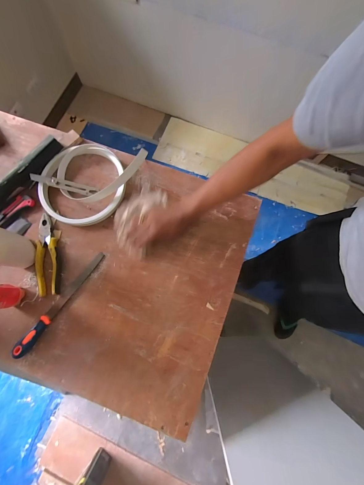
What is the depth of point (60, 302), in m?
0.50
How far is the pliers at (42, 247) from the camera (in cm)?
54.2
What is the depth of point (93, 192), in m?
0.55
